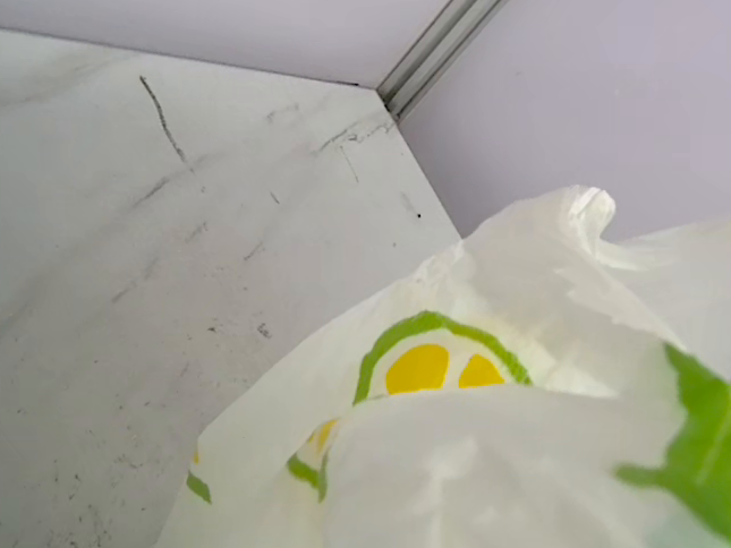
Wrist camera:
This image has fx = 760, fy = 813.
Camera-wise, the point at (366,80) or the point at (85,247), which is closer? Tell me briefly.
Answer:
the point at (85,247)
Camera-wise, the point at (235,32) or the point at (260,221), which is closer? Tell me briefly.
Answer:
the point at (260,221)
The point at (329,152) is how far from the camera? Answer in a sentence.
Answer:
It's about 67.2 centimetres away.
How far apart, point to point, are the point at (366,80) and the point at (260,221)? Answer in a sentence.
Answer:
The distance is about 29.9 centimetres.
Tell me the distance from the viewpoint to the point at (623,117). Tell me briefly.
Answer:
Depth: 68.6 centimetres.
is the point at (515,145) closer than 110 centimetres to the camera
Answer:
Yes
